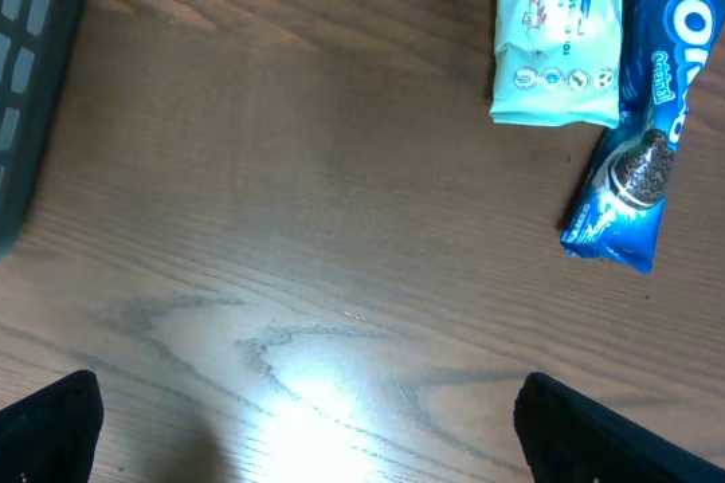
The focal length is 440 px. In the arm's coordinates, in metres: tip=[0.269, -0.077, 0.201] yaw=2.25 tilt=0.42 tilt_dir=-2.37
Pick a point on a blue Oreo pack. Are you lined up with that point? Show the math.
Blue Oreo pack: at (673, 26)
Spot straight below the gripper: (314, 278)
Offset right in the picture ≈ 0.201 m
Offset up in the picture ≈ 0.154 m
Picture right, in the arm's axes = (cos(yaw), sin(yaw)) = (cos(2.25), sin(2.25)) = (-0.628, 0.778)
Picture up, in the arm's axes = (-sin(yaw), cos(yaw)) = (-0.778, -0.628)
Move = offset right × picture right + offset up × picture up = 0.201 × (-0.628, 0.778) + 0.154 × (-0.778, -0.628) = (-0.246, 0.060) m
New position = tip + move = (0.269, -0.077) + (-0.246, 0.060) = (0.023, -0.017) m
Length of the move = √((-0.246)² + 0.060²) = 0.253 m
Lined up (within 0.02 m)? 0.253 ≥ 0.02, so no
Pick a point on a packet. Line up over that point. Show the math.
Packet: at (557, 34)
Spot straight below the gripper: (314, 278)
Offset right in the picture ≈ 0.143 m
Offset up in the picture ≈ 0.153 m
Picture right, in the arm's axes = (cos(yaw), sin(yaw)) = (cos(2.25), sin(2.25)) = (-0.628, 0.778)
Picture up, in the arm's axes = (-sin(yaw), cos(yaw)) = (-0.778, -0.628)
Move = offset right × picture right + offset up × picture up = 0.143 × (-0.628, 0.778) + 0.153 × (-0.778, -0.628) = (-0.209, 0.015) m
New position = tip + move = (0.269, -0.077) + (-0.209, 0.015) = (0.060, -0.062) m
Length of the move = √((-0.209)² + 0.015²) = 0.210 m
Already lined up (within 0.02 m)? 0.210 ≥ 0.02, so no
